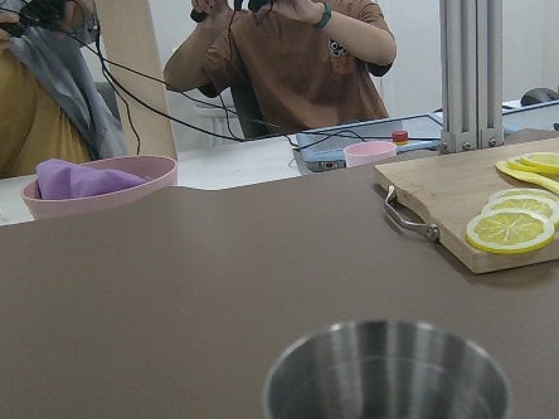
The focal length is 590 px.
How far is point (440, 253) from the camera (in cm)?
43.6
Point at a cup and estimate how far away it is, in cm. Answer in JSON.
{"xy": [387, 412], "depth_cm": 23.3}
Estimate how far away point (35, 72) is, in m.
1.413
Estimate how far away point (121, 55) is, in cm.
112.7
